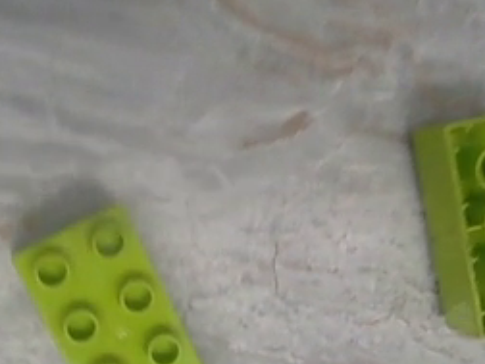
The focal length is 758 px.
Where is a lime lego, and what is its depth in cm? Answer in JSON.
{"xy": [120, 332], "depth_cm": 19.7}
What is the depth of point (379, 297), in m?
0.236
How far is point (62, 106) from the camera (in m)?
0.210
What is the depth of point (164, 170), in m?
0.218
